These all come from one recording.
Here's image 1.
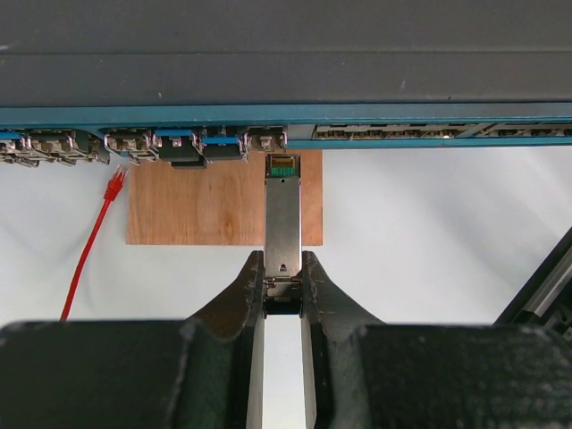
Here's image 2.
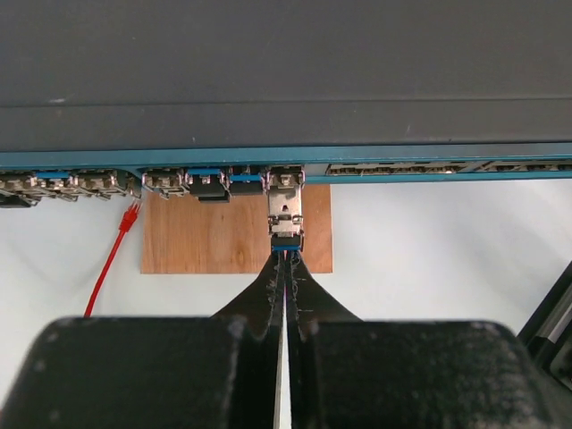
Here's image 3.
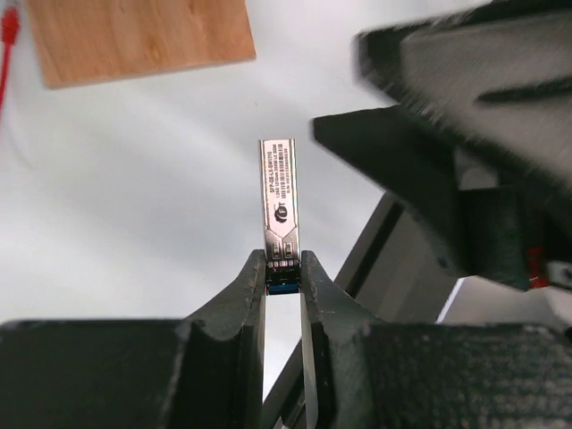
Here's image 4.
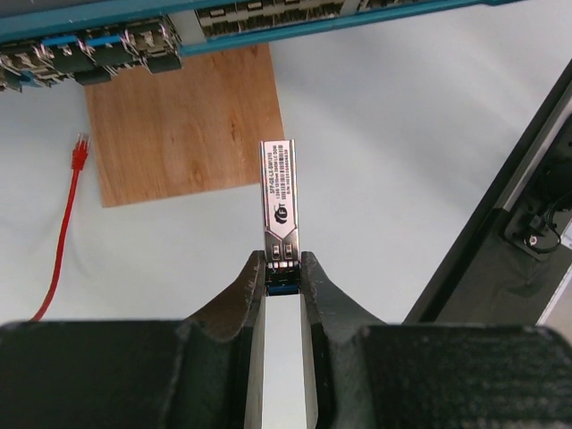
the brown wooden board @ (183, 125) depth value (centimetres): 40.2
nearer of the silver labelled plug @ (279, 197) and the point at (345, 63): silver labelled plug @ (279, 197)
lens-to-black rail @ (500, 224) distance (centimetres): 44.3
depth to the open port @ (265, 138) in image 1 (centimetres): 11.1
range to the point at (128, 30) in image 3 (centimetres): 36.1
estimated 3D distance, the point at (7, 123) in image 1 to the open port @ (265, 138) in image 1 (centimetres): 7.5
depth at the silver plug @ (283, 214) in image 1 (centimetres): 13.0
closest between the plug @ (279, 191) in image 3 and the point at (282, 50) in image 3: plug @ (279, 191) in image 3
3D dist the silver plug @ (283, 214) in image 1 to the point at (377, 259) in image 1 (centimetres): 31.0
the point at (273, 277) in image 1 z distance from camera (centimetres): 12.7
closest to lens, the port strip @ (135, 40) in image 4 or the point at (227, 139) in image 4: port strip @ (135, 40) in image 4
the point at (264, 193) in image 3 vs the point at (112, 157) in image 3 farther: point at (112, 157) in image 3
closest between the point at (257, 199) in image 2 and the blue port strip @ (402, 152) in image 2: blue port strip @ (402, 152) in image 2
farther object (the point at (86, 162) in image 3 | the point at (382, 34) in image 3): point at (86, 162) in image 3
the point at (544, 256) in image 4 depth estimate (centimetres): 44.5
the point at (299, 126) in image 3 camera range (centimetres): 41.4
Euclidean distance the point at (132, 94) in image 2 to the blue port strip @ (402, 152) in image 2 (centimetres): 9.4
